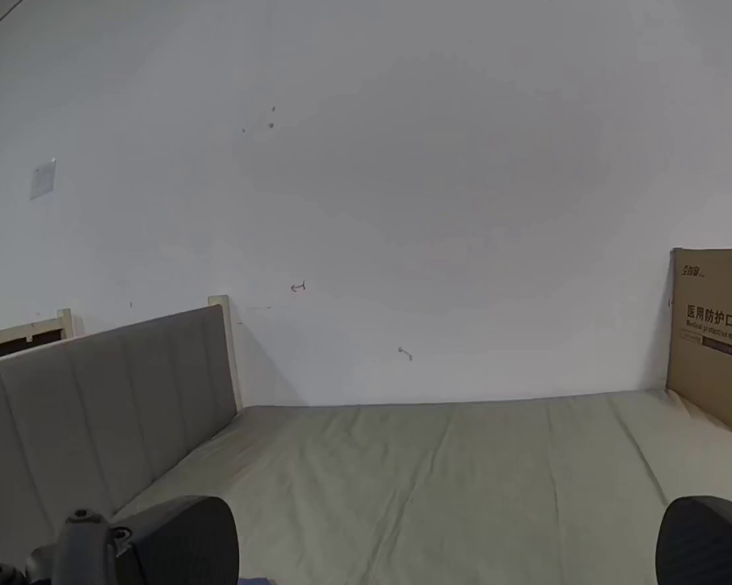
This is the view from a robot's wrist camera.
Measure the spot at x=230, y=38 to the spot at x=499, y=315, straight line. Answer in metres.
1.405

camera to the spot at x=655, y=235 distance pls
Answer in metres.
0.992

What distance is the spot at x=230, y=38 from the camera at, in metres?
1.201

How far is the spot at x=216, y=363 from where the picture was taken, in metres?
1.110

